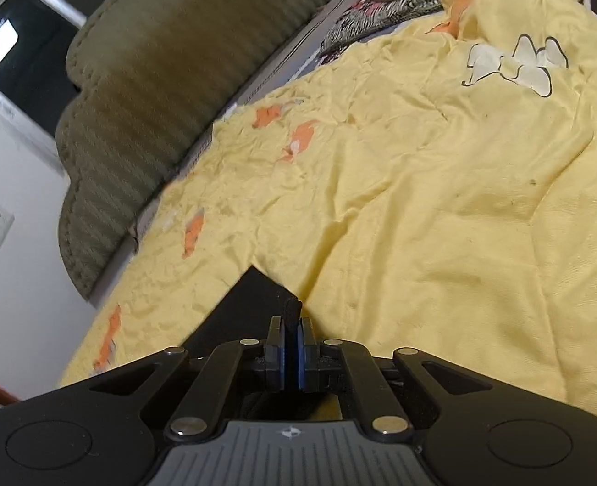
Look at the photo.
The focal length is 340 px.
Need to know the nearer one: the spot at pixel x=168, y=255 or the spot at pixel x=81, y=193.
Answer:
the spot at pixel x=168, y=255
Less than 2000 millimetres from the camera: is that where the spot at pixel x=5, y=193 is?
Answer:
yes
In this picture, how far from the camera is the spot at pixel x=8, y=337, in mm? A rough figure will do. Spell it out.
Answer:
one thousand eighty-five millimetres
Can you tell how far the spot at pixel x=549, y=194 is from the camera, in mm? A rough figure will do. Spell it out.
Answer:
one hundred thirty millimetres
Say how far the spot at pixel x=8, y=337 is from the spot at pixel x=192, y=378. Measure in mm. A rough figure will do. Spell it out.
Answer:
one thousand six hundred sixty-six millimetres
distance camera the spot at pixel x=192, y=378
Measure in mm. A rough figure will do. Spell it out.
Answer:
eighty-one millimetres
